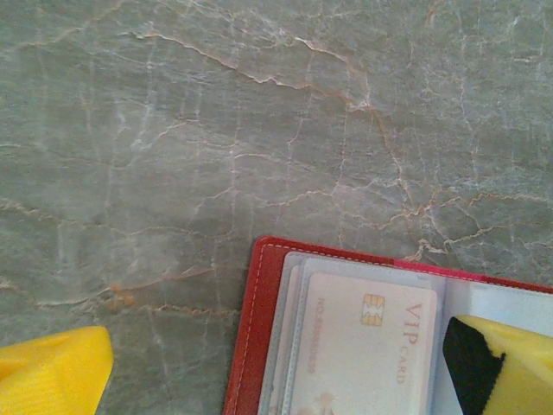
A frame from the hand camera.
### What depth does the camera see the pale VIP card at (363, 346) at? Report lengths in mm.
132 mm

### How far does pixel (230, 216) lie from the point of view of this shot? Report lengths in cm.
13.3 cm

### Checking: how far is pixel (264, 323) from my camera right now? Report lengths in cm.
13.2 cm

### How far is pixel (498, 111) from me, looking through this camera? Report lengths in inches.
6.3 in

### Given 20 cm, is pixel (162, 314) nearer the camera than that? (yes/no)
yes

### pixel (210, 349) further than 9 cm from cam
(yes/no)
yes

